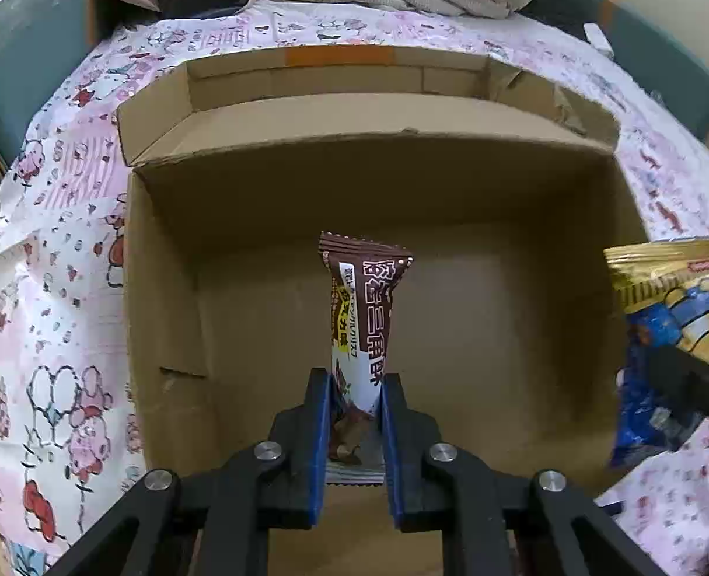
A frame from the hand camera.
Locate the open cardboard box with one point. (477, 307)
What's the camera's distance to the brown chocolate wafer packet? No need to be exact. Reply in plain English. The distance from the camera to the brown chocolate wafer packet is 11 cm.
